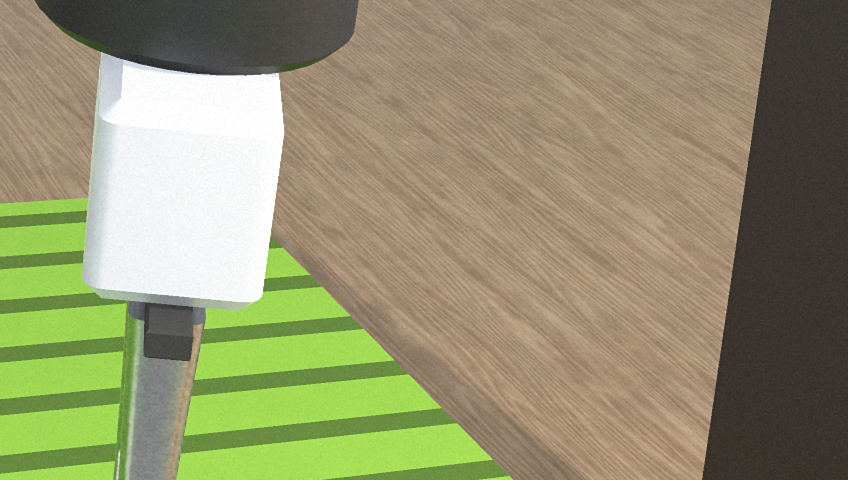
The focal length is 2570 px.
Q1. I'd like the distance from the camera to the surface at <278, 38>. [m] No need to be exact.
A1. Along the camera's viewing axis, the surface at <278, 38> is 0.5 m out.

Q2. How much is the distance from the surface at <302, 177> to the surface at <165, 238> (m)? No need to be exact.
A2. A string stretched from the surface at <302, 177> to the surface at <165, 238> would measure 3.1 m.

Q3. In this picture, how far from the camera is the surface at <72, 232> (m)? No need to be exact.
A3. Along the camera's viewing axis, the surface at <72, 232> is 1.3 m out.

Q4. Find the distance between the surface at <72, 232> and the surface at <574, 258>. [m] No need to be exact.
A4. Going straight from the surface at <72, 232> to the surface at <574, 258> covers 2.1 m.

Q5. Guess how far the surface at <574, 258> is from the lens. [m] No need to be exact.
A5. From the viewpoint of this photo, the surface at <574, 258> is 3.4 m away.

